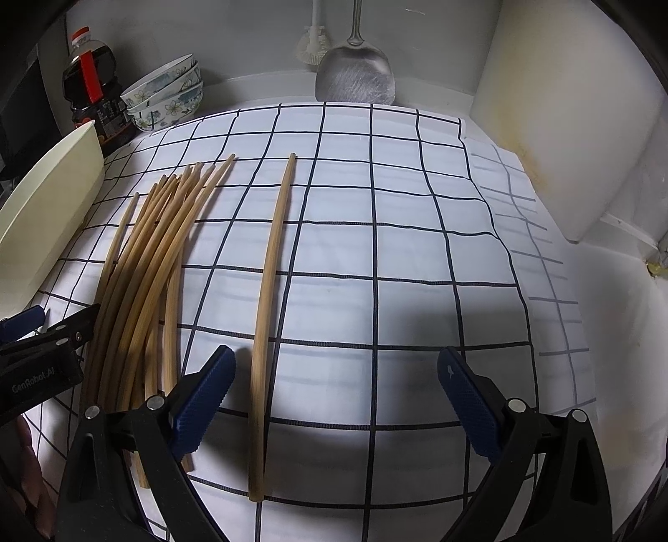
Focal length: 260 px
the metal spatula at (355, 79) depth from viewpoint - 220 mm
the metal spatula at (355, 79) ↔ the spot at (411, 409) distance - 309 mm
the spot at (279, 307) → the spot at (358, 79) length - 263 mm
measured depth of the spot at (206, 411) - 77 mm
